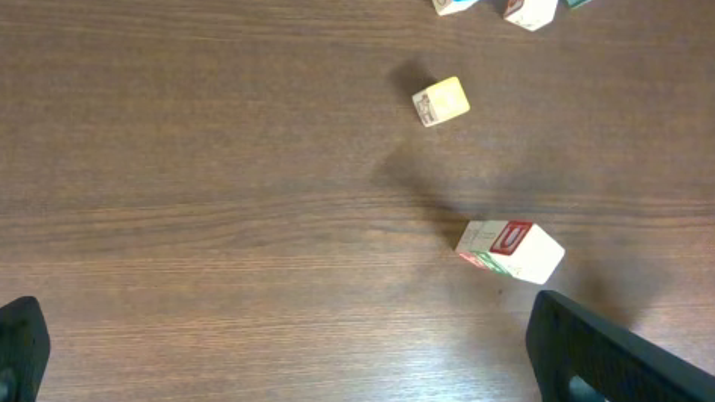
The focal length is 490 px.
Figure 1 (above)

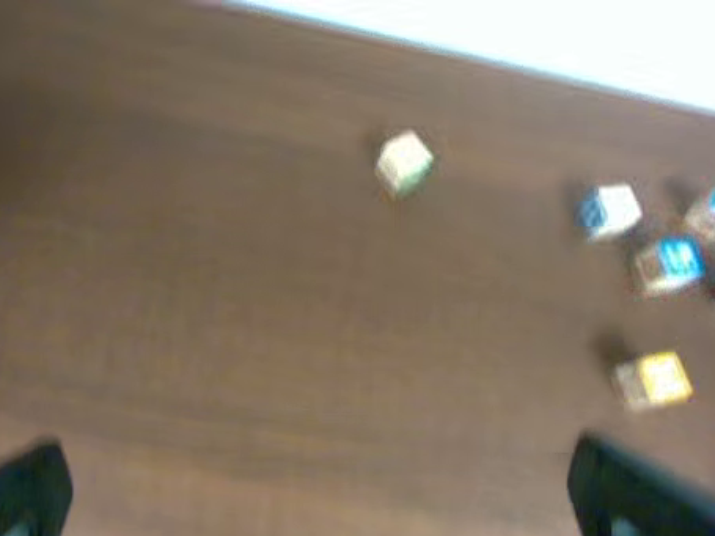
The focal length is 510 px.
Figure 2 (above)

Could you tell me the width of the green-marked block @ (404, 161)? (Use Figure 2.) The green-marked block @ (404, 161) has a width of 48 millimeters.
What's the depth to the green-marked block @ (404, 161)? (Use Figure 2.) The distance between the camera and the green-marked block @ (404, 161) comes out to 414 millimeters.
